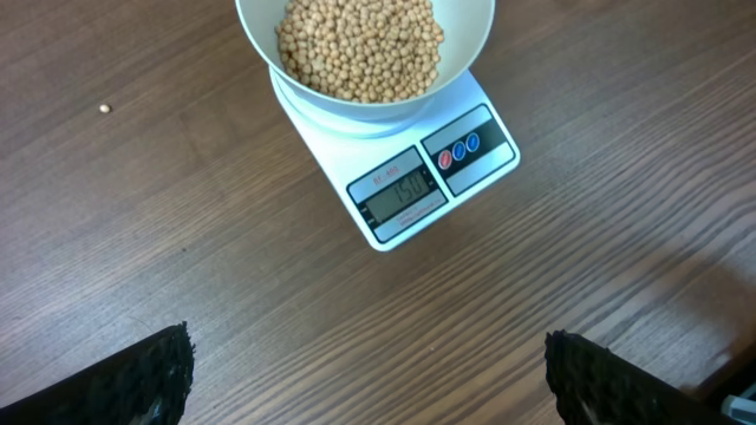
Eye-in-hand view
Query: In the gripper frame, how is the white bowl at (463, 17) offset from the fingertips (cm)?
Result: right: 6.2 / up: 7.8 / forward: 24.3
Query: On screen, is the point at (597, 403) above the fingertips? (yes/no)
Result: No.
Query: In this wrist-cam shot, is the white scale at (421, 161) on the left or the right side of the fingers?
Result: right
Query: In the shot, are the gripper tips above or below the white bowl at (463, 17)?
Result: Below.
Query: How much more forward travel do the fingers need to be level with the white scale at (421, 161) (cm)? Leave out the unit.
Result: 23.2
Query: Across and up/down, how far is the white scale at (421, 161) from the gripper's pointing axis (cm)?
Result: right: 3.5 / down: 2.8
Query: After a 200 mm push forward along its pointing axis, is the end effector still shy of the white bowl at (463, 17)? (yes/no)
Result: Yes.
